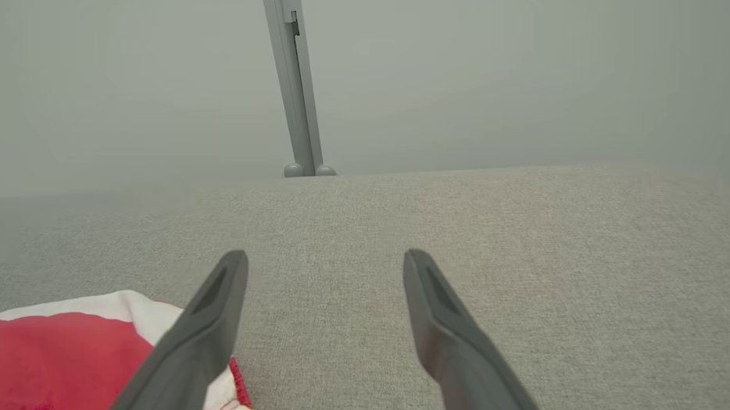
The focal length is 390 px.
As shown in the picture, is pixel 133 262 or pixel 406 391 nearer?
pixel 406 391

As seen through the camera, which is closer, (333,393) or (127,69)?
(333,393)

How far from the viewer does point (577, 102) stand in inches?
25.22

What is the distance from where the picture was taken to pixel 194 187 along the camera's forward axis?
42.6cm

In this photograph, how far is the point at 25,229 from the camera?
0.364 metres

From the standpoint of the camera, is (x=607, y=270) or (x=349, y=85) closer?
(x=607, y=270)

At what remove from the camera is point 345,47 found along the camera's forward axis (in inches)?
24.33

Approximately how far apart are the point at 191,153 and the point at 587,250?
2.289ft

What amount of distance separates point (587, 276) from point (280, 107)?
1.855 feet

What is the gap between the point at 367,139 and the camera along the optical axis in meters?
0.698

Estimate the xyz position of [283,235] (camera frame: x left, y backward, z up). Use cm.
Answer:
(7.0, -31.8, -2.6)

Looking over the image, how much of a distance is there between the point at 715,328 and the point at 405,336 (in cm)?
17.3

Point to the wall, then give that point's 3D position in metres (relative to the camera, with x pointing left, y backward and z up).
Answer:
[522, 30], at (-0.223, -0.592, 0.250)

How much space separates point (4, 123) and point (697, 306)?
1.104 m

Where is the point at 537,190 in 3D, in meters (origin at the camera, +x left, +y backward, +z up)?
(-0.156, -0.374, 0.013)

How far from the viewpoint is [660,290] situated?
0.833ft

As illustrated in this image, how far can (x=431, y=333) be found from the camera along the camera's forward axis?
82 mm

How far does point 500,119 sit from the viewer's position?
663 millimetres
